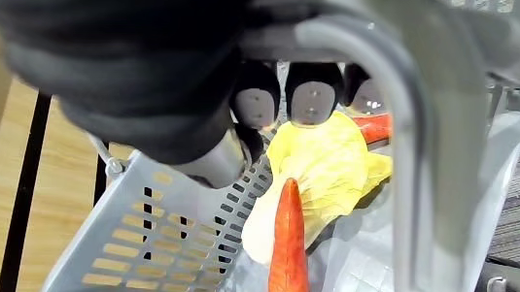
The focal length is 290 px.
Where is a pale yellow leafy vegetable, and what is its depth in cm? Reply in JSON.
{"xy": [331, 164], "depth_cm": 29.8}
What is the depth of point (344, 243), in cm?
32.1
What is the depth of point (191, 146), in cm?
7.8
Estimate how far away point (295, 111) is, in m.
0.101
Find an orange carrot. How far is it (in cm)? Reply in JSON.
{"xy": [289, 282], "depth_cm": 28.4}
